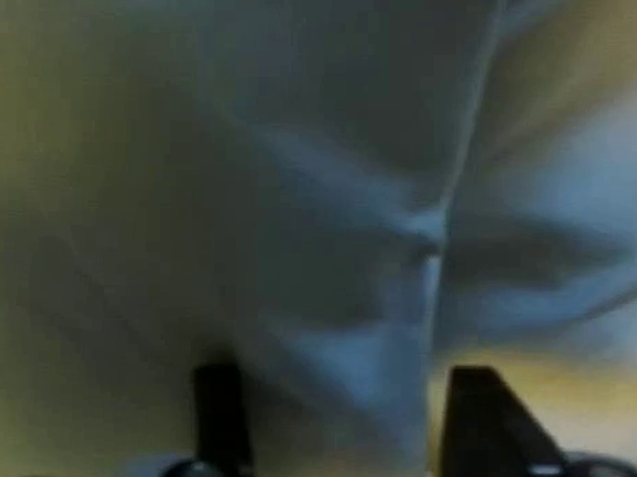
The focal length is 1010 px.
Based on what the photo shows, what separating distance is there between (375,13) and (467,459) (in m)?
0.071

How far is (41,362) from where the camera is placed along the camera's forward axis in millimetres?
168

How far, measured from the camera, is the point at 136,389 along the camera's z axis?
0.170 m

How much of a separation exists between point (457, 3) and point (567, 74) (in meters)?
0.050

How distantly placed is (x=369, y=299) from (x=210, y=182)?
31 mm

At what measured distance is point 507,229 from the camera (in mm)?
200

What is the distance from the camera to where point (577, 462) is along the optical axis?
0.448ft

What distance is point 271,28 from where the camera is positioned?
14.8cm

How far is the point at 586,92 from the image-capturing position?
19.9cm

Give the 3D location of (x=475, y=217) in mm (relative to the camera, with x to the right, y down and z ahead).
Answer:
(29, -4, 199)

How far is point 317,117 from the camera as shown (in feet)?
0.503

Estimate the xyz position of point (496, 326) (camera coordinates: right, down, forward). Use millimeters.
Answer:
(34, 18, 206)

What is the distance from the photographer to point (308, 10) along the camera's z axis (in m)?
0.149

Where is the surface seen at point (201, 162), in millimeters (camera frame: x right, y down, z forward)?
(-18, -11, 153)

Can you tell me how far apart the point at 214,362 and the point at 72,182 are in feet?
0.125

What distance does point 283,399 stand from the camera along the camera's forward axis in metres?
0.163

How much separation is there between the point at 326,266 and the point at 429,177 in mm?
20

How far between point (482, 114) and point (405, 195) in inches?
1.74
